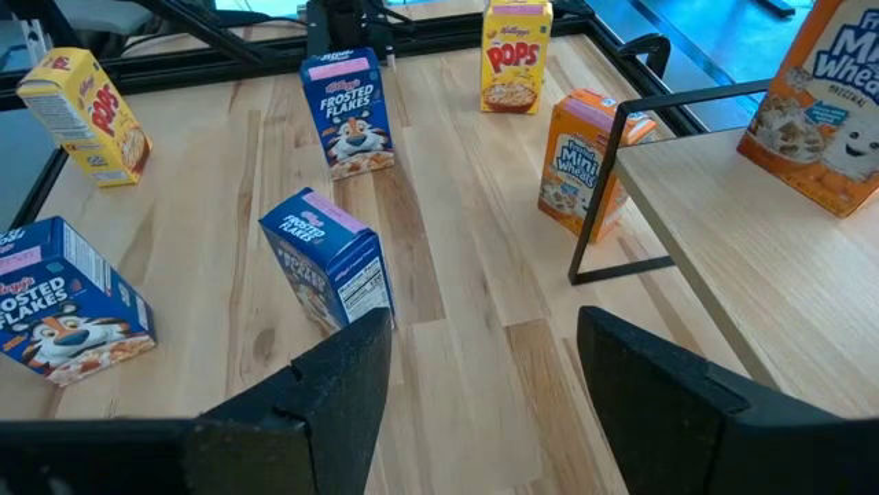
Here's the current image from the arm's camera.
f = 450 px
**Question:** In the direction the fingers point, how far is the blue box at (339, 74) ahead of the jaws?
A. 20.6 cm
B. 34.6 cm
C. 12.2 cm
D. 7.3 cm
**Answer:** B

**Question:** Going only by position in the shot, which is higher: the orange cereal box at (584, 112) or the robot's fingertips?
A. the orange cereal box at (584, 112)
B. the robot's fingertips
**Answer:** A

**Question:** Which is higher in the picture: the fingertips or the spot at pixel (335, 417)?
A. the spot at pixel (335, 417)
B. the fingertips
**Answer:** B

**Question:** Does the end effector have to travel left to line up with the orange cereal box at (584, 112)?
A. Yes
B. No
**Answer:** B

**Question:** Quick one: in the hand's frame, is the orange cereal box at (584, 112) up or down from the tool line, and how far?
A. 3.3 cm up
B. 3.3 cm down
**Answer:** A

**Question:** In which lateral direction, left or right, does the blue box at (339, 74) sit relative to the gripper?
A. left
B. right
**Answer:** A

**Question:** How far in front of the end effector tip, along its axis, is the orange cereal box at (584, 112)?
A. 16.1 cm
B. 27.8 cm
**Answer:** B

